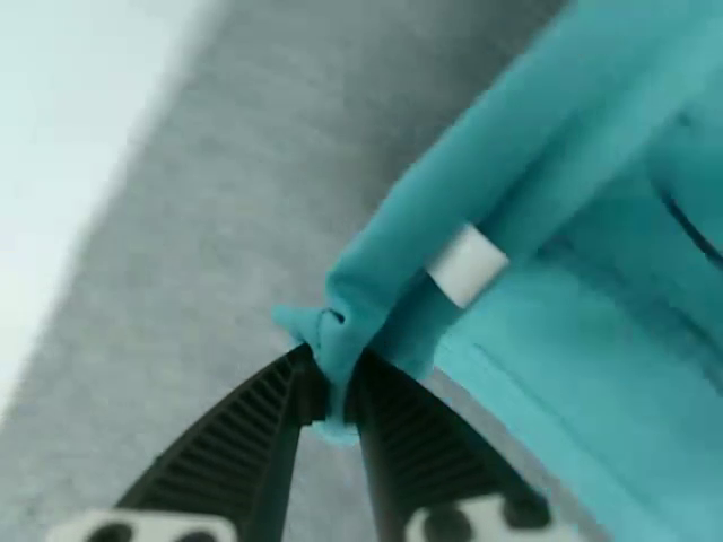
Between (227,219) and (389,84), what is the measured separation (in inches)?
4.03

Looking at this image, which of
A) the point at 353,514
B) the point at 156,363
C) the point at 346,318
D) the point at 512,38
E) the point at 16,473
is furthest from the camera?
the point at 16,473

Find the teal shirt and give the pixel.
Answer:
(373,283)

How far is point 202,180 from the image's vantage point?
26.1cm

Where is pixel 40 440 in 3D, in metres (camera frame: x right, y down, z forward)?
(-0.206, 0.109, 0.329)

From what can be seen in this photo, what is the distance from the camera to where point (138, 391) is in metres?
0.29

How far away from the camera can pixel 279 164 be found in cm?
24.0

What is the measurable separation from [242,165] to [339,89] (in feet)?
0.20

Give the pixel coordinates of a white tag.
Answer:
[465, 263]

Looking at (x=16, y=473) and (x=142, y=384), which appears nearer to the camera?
(x=142, y=384)

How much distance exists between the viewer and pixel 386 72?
0.22 meters

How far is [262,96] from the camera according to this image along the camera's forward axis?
0.24 metres

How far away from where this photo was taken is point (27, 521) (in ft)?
1.12

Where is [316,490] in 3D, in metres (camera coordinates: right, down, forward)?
(-0.020, 0.101, 0.237)

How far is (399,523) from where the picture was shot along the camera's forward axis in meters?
0.08

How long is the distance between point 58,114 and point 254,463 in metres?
0.25

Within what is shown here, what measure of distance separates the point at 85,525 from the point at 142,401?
23.2cm

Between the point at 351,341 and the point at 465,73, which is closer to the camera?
the point at 351,341

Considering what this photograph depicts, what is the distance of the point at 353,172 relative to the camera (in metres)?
0.22
